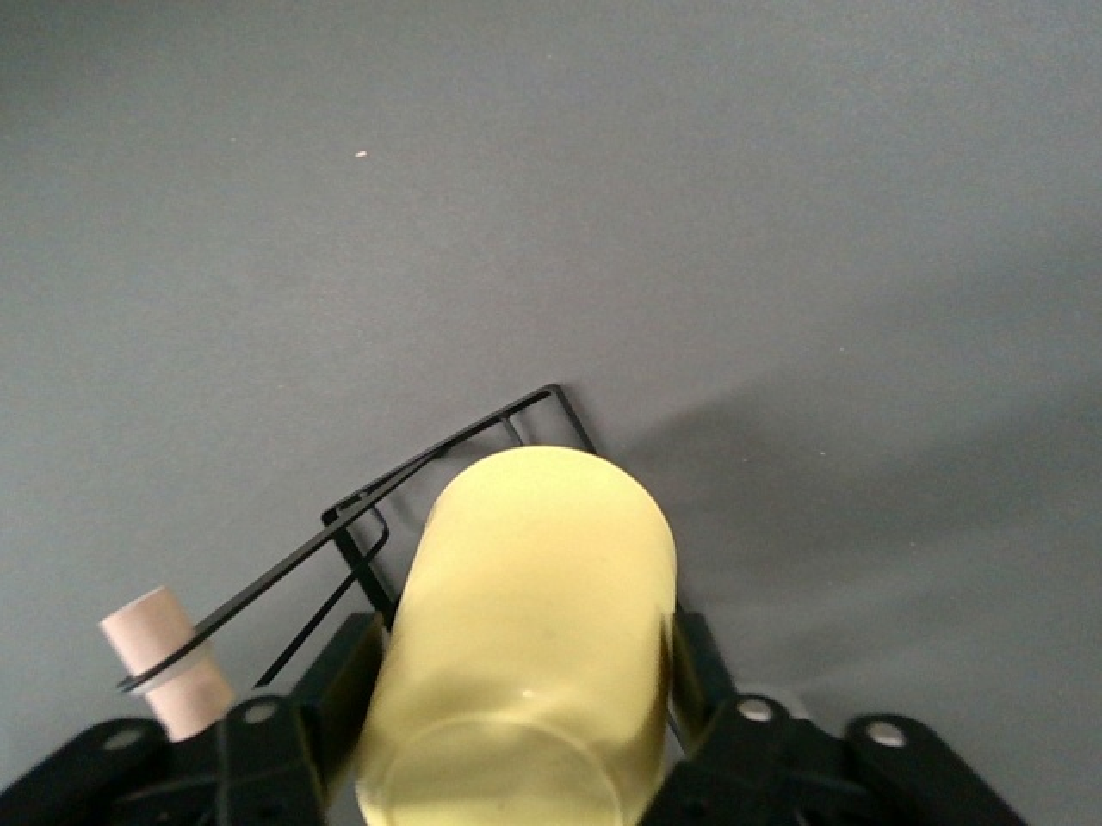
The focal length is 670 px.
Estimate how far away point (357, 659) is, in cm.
13.9
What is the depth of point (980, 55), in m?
0.241
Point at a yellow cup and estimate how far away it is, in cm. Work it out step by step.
Position in the image: (526, 603)
Opposite edges: (392, 630), (670, 651)
Size in pixels = sqrt((670 - 392)^2 + (651 - 630)^2) = 279 px
Real size ≈ 6.1 cm
Depth = focal length * real size / size in pixels = 670 * 6.1 / 279 = 14.6 cm
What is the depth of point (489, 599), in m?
0.135
